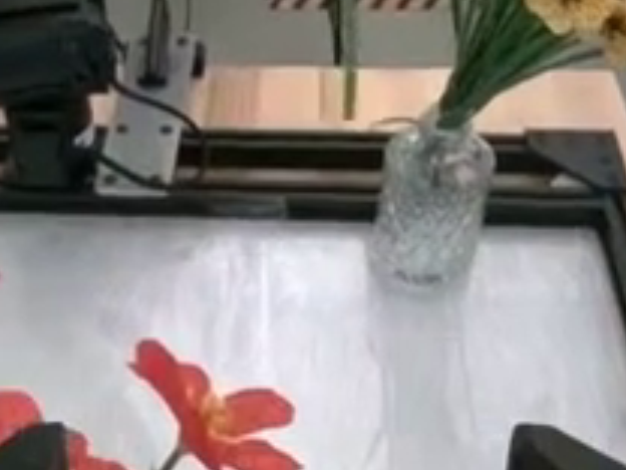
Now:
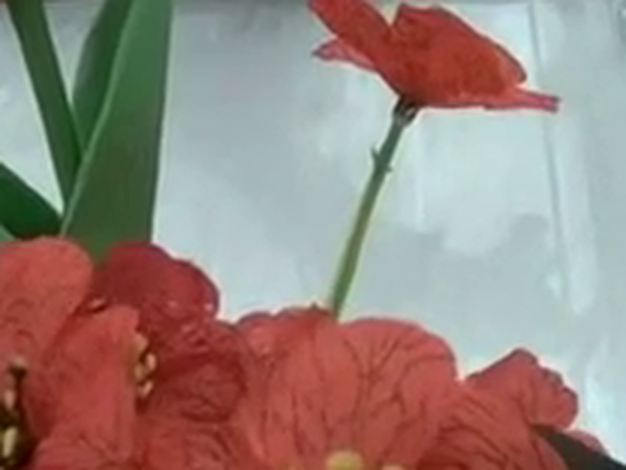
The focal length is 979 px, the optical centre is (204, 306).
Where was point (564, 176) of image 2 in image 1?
[317, 394]
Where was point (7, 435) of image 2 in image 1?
moved
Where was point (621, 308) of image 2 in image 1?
out of view
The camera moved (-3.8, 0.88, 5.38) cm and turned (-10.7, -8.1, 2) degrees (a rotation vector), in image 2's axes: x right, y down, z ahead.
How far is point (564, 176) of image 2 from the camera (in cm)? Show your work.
Match in image 1: (317, 394)
Lens distortion: small
Without the rotation = (317, 394) rotated by (10.7, 8.1, -2) degrees = (461, 204)
Shift in x = 461 − 564 = -103 px
Pixels from centre = 461 − 204 = 257 px
Depth = (focal length × move right − pixels from centre × move ahead) / shift = (979 × (-3.8) − 257 × 5.38) / (-103) = (-3720.2 − 1382.66) / (-103) = -5102.86 / (-103) = 49.5 cm
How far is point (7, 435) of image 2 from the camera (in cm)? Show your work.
Match in image 1: it moved, so can't triangulate
Depth ≈ 8.3 cm
